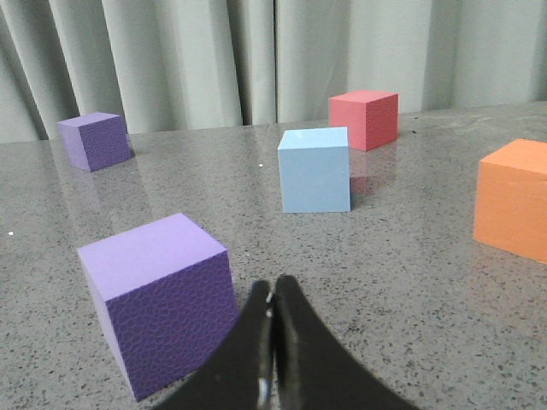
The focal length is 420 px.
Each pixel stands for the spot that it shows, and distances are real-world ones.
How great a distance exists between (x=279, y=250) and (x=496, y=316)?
0.149 m

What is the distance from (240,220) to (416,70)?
435 millimetres

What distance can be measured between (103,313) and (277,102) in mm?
545

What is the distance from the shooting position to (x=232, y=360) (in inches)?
2.98

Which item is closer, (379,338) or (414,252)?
(379,338)

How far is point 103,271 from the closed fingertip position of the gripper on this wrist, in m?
0.122

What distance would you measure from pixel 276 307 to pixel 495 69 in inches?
27.68

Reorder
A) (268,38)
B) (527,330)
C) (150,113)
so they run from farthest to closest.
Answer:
1. (150,113)
2. (268,38)
3. (527,330)

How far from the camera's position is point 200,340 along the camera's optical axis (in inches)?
8.56

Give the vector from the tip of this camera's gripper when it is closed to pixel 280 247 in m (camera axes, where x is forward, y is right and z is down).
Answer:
(0.210, 0.005, 0.009)

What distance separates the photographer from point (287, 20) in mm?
637

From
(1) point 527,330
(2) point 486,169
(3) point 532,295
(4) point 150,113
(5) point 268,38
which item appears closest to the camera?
(1) point 527,330

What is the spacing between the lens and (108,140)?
550 millimetres

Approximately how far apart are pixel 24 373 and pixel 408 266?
0.785ft

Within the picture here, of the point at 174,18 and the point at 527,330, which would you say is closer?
the point at 527,330

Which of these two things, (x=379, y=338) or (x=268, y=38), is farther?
(x=268, y=38)

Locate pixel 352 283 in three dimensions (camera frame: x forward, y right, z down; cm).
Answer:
(27.7, 5.4, 5.8)

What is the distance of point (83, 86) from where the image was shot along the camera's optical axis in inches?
27.55

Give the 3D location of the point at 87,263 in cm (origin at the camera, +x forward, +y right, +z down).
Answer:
(21.4, -9.2, 3.4)

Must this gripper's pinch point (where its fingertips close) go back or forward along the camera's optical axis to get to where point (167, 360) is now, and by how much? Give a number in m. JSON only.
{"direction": "forward", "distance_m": 0.093}

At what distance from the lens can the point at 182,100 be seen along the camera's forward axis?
28.09 inches

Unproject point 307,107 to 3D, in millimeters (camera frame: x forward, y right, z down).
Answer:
(693, 60, -145)

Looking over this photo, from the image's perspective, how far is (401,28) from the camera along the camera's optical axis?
25.25 inches

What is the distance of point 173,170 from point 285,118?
24.8 centimetres

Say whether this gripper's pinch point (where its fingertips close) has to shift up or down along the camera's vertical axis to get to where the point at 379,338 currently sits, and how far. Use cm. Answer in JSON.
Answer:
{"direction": "down", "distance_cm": 4.6}

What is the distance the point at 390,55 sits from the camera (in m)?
0.663

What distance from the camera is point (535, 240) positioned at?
0.274 meters
